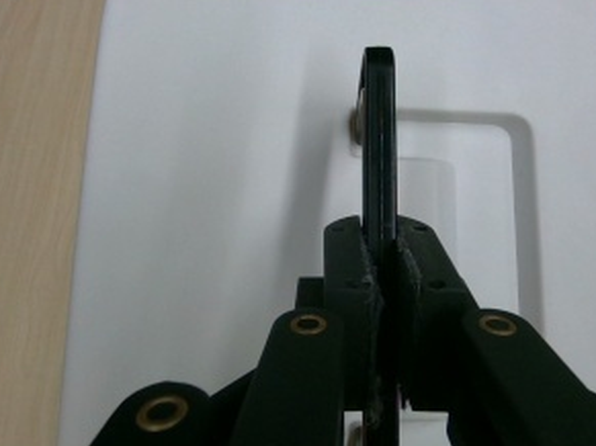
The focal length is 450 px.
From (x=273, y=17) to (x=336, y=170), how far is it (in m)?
0.075

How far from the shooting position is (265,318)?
0.591 ft

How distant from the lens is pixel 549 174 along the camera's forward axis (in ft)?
0.618

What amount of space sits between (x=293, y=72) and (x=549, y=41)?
120 mm

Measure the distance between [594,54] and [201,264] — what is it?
0.202 meters

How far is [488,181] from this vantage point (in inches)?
7.53

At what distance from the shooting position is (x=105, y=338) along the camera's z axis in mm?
178

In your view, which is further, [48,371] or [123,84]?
[48,371]

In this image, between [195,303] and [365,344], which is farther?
[195,303]

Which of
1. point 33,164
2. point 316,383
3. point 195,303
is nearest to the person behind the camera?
point 316,383

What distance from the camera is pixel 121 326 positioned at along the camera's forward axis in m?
0.179

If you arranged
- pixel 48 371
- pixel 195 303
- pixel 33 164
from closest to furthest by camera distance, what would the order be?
pixel 195 303 → pixel 48 371 → pixel 33 164

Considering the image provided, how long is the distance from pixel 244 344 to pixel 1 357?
10.18 inches

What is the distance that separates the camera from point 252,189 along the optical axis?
0.188m

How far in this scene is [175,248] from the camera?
0.603 ft

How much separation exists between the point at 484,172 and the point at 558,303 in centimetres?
6.4

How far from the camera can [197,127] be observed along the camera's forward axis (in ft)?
0.628

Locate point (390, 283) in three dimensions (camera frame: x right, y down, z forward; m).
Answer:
(0.021, 0.014, 0.099)

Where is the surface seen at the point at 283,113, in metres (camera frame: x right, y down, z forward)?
(-0.006, -0.047, 0.192)

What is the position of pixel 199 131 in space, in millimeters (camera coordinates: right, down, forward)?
(-41, -38, 191)

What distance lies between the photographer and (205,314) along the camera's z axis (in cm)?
18.0

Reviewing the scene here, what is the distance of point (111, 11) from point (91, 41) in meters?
0.216

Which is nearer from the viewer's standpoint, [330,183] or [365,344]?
[365,344]
